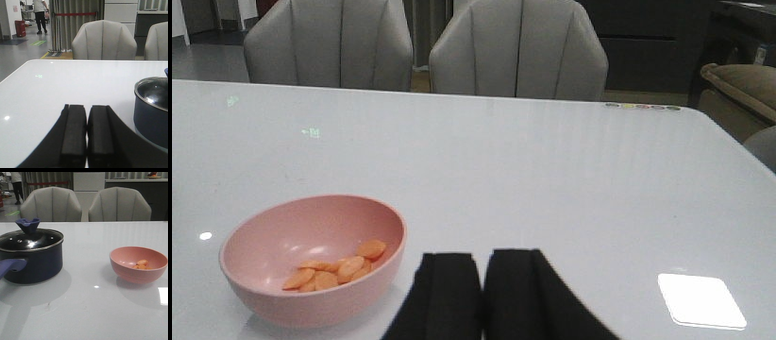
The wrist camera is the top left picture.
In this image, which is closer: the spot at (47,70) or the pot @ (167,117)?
pot @ (167,117)
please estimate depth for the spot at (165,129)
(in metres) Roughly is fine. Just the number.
0.32
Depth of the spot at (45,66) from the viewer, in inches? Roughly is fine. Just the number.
32
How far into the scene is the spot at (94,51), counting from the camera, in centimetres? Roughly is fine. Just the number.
134
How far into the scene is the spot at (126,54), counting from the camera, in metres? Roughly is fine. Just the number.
1.26
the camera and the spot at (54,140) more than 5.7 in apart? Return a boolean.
False
